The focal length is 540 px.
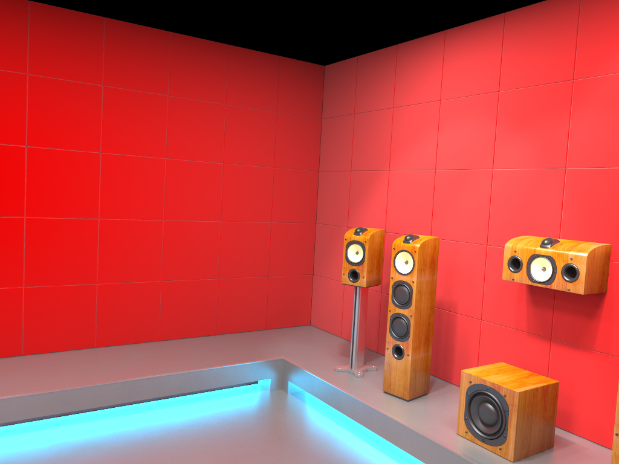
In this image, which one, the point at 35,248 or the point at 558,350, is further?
the point at 35,248

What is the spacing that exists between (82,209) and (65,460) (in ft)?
5.95

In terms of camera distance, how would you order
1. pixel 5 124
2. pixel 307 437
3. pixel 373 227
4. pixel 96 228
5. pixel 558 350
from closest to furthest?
pixel 558 350, pixel 307 437, pixel 5 124, pixel 96 228, pixel 373 227

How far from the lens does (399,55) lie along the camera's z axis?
13.9 feet

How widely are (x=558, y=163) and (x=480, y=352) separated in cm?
132

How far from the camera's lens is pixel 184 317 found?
4.52 m

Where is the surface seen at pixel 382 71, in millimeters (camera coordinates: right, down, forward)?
(598, -1318, 4401)

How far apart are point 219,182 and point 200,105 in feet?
2.14

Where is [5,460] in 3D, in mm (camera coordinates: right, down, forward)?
(-1640, 1233, 2888)

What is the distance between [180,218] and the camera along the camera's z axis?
443cm

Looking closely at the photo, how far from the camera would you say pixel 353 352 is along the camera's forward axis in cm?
388

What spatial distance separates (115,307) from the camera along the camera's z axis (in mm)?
4199

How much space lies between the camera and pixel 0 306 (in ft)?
12.3

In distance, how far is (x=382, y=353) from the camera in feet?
14.3

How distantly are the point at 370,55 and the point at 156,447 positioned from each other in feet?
11.1

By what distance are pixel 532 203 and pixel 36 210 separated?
11.0 ft

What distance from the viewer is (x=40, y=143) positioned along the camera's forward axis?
3811 millimetres

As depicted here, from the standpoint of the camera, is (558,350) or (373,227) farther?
(373,227)

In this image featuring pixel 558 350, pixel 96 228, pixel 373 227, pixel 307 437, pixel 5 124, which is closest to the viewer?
pixel 558 350

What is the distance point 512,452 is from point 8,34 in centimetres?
403

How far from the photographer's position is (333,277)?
4934 millimetres

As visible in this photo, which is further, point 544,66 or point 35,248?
point 35,248

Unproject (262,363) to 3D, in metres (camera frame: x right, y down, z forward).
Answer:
(-0.36, 0.99, 4.05)
